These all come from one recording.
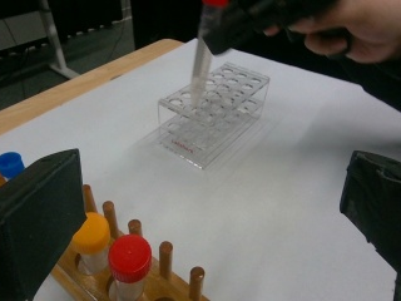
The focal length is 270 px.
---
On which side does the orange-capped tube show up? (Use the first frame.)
left
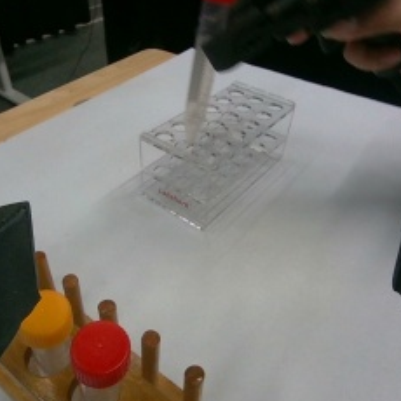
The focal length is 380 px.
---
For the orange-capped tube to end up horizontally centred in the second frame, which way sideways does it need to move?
right
